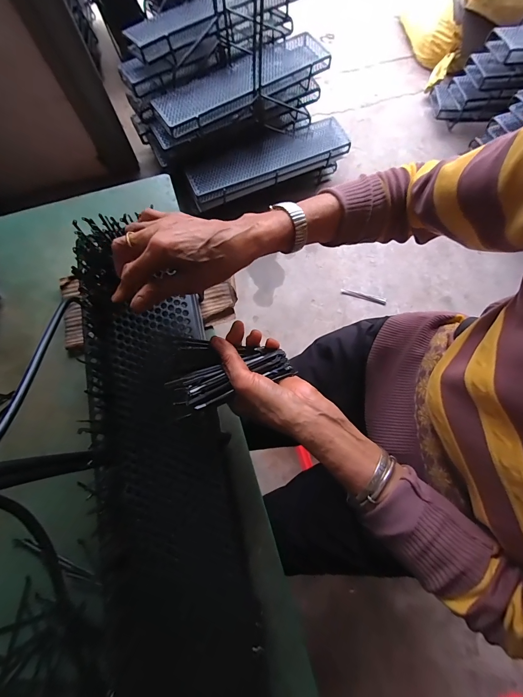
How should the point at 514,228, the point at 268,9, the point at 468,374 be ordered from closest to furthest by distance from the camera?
the point at 514,228 → the point at 468,374 → the point at 268,9

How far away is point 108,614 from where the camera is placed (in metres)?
0.34

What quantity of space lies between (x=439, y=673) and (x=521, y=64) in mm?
1928

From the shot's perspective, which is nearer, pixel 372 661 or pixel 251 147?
pixel 372 661

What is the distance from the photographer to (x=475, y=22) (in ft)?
4.29

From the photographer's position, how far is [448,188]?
27.2 cm

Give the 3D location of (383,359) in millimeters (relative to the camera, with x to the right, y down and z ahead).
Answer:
(175, 16, 437)

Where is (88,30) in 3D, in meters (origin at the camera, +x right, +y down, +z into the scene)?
(-0.834, -1.540, 1.466)

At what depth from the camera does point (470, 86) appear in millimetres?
1187

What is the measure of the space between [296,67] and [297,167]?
309 mm

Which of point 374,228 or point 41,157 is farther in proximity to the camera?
point 41,157

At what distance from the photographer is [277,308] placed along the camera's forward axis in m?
1.11

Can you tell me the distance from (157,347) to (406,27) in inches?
87.47

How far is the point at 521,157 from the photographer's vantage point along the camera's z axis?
0.20 m

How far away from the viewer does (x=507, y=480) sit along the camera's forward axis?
23.1 cm

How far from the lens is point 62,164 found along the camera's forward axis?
113.2 cm

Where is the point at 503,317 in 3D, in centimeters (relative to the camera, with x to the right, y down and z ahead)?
(20.2, -2.6, 25.3)

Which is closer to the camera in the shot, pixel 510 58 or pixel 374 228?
pixel 374 228

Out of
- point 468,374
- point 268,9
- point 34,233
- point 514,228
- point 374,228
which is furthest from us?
point 268,9

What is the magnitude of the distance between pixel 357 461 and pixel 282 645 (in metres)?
0.28

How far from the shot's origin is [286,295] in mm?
1128

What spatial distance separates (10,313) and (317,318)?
862 mm

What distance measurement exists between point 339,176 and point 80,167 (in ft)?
3.43
